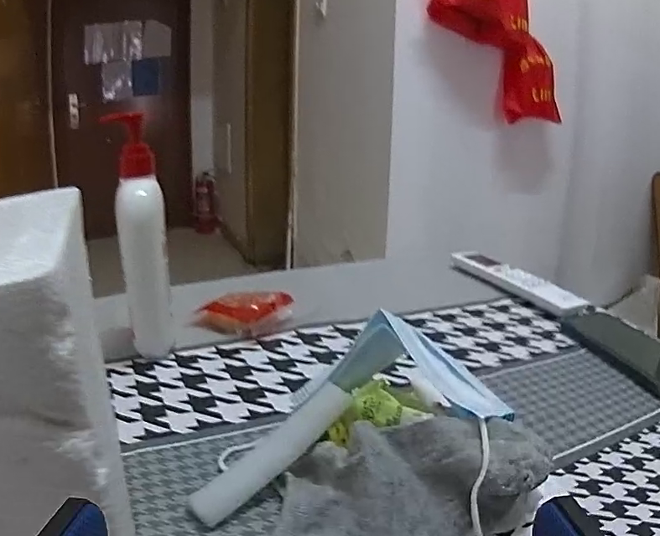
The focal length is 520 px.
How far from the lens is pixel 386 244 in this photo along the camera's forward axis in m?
1.548

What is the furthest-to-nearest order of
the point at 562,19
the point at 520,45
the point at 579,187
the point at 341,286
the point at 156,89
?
the point at 156,89, the point at 579,187, the point at 562,19, the point at 520,45, the point at 341,286

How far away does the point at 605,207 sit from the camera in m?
1.890

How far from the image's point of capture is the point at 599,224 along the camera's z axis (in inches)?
74.71

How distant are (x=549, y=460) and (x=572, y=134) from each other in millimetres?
1773

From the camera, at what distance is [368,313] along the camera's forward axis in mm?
505

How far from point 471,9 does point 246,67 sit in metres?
1.688

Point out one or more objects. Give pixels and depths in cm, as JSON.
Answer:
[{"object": "blue face mask", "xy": [433, 371], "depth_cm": 27.8}, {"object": "red packet", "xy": [243, 308], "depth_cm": 45.9}, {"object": "grey cloth", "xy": [399, 495], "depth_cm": 23.8}, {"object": "white tube", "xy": [267, 461], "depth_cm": 26.3}, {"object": "white pump bottle", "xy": [143, 260], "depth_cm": 38.2}, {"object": "yellow-green packet", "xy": [370, 407], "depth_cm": 27.6}]

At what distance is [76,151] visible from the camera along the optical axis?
11.239 feet

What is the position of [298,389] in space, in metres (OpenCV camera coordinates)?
(-0.023, 0.089, 0.372)

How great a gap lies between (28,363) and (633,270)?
8.051 ft

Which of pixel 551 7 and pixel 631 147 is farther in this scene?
pixel 631 147

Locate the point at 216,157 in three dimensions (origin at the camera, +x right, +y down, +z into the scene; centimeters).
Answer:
(-82.3, -82.9, 370.5)

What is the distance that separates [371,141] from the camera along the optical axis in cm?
156.8

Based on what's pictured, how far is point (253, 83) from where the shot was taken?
8.901 feet

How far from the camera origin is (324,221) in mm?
1983

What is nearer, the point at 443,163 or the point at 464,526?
the point at 464,526
